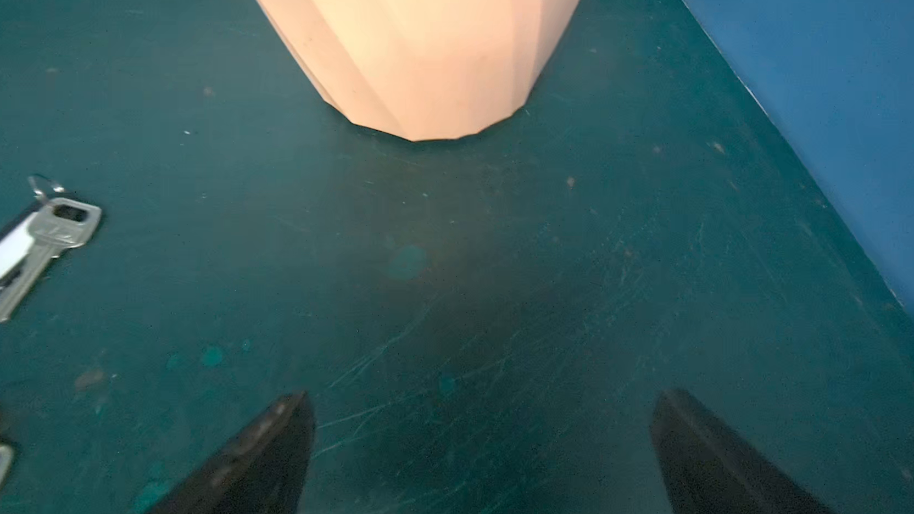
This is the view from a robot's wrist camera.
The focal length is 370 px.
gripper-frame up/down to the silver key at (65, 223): Up 0.004 metres.
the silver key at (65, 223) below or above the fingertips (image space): Above.
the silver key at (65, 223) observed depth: 0.178 metres.
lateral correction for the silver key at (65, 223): Left 0.204 metres.
